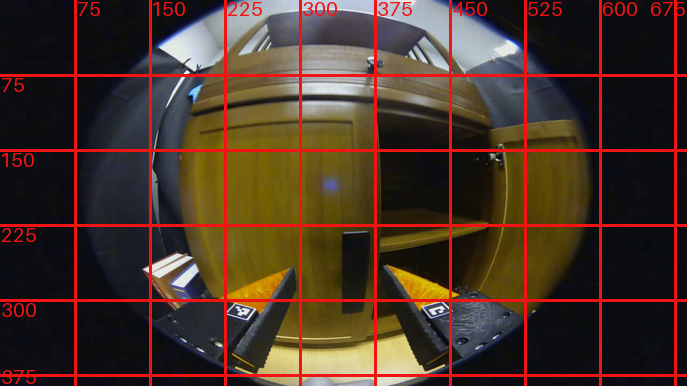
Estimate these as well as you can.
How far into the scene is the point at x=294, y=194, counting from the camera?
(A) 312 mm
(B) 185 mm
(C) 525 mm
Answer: (B) 185 mm
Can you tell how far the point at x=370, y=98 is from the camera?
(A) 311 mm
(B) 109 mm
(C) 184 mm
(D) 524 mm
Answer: (C) 184 mm
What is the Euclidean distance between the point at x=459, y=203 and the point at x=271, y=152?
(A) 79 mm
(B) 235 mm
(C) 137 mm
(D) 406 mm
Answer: (D) 406 mm
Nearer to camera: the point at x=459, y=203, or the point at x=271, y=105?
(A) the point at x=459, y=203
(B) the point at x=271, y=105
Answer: (B) the point at x=271, y=105
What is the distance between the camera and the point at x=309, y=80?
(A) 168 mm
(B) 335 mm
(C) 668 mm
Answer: (A) 168 mm
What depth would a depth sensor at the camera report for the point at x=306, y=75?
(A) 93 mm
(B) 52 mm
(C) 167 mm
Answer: (C) 167 mm
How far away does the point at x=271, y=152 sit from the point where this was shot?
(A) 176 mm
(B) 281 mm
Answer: (A) 176 mm
